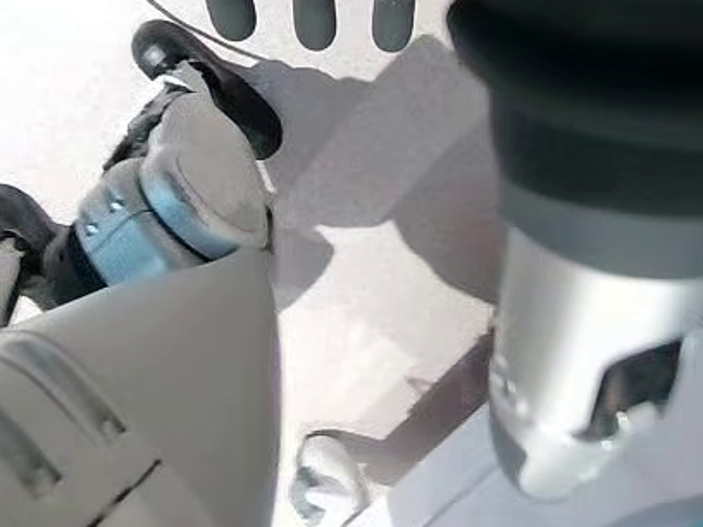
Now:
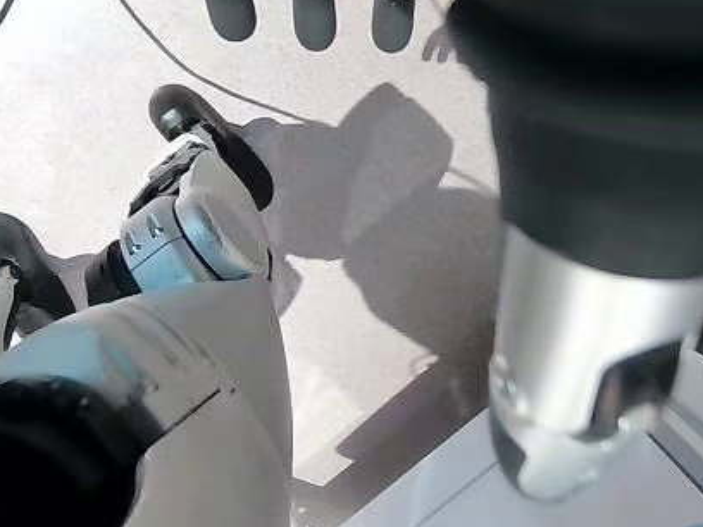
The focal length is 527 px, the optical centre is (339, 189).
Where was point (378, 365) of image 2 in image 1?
[424, 309]
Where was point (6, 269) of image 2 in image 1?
[8, 242]
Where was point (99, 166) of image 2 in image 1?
[91, 121]
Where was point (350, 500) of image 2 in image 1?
[413, 449]
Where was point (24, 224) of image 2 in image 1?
[26, 194]
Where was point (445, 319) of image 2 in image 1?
[494, 252]
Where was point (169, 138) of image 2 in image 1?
[152, 79]
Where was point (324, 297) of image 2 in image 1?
[357, 241]
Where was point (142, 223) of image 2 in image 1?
moved
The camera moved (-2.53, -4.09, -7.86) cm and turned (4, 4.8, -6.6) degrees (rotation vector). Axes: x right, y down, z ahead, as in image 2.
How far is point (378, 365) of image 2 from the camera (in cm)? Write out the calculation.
Same point in image 1: (424, 309)
Lens distortion: small
Without the rotation = (424, 309) rotated by (-4, -4.8, 6.6) degrees = (364, 354)
Parallax in x = 364 - 378 = -14 px
Pixels from centre = 364 - 339 = 25 px
Depth = (focal length × move right - pixels from centre × move ahead) / parallax = (527 × (-2.53) - 25 × (-7.86)) / (-14) = (-1333.31 - (-196.5)) / (-14) = -1136.81 / (-14) = 81.2 cm
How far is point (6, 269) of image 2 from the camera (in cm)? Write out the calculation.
Same point in image 1: (8, 242)
Lens distortion: too large to triangulate
Depth ≈ 63.4 cm
